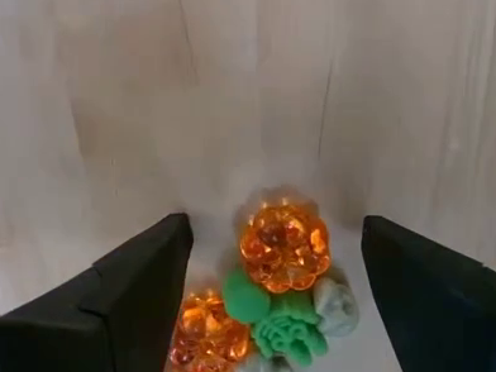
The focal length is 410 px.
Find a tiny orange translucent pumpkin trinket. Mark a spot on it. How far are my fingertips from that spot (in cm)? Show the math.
Where the fingertips would meet: at (281, 236), depth ≈ 11.0 cm
Tiny orange translucent pumpkin trinket: at (284, 238), depth ≈ 10.4 cm
Forward = object depth − fingertip depth = 10.4 − 11.0 = -0.6 cm
Right of the fingertips ≈ 0.0 cm
Down from the fingertips ≈ -0.1 cm
Distance = √(forward² + right² + down²) = √((-0.6)² + 0.0² + (-0.1)²) = 0.6 cm
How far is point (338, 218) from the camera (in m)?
0.108
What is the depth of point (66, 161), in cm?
9.7
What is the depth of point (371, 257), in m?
0.100
